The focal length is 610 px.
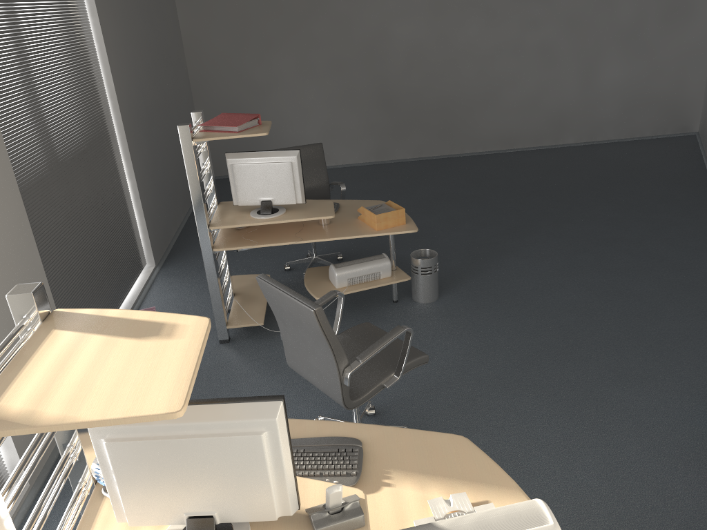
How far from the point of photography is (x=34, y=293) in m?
1.65

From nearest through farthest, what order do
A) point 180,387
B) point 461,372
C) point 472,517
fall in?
1. point 180,387
2. point 472,517
3. point 461,372

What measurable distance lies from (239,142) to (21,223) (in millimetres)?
5268

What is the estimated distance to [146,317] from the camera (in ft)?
5.43

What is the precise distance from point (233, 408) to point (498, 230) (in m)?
4.79

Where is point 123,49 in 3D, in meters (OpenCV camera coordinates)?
(-2.02, -1.89, 5.37)

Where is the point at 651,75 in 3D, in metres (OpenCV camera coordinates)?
(4.07, -2.59, 8.37)

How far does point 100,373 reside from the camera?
1417mm

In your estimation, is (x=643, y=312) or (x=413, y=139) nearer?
(x=643, y=312)

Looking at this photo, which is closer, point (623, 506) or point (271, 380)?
point (623, 506)

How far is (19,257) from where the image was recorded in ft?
10.7

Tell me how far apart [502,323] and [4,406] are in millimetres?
3538

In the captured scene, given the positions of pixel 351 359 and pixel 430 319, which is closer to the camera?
pixel 351 359

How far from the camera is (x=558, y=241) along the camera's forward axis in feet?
18.4

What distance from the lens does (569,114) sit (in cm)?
851

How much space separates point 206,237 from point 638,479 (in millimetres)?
2874

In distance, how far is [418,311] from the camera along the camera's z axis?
461cm

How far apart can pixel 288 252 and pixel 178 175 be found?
1.94 m

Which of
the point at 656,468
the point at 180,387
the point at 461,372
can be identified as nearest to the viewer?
the point at 180,387

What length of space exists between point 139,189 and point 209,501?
4.30 metres

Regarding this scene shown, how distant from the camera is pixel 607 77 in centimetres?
834

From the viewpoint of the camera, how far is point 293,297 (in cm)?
267

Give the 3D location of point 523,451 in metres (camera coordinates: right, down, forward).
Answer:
(0.88, 0.97, 3.17)
